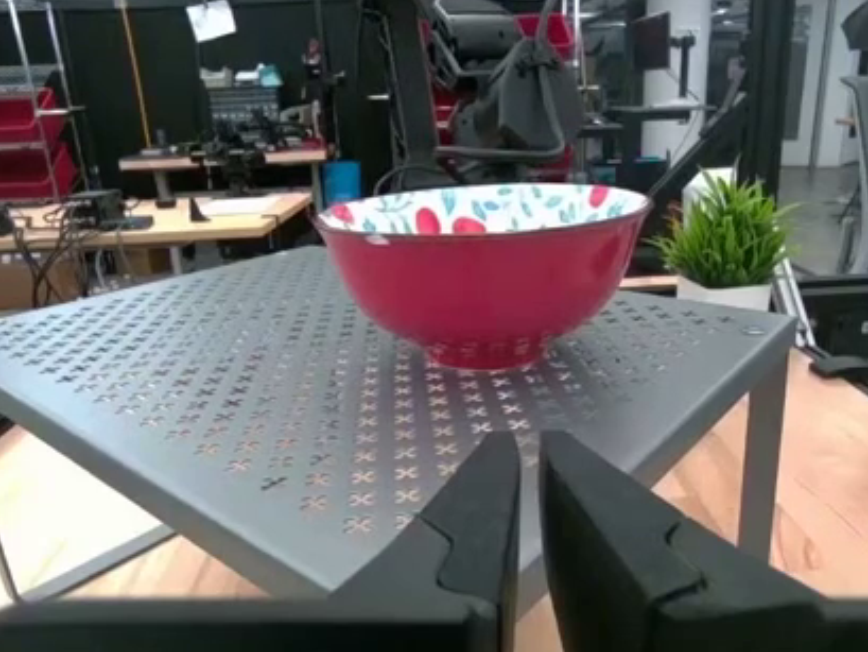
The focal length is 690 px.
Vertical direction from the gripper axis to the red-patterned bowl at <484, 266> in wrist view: Up
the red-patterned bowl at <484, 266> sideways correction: Left: 0.6 cm
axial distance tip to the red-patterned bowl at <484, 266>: 9.4 cm
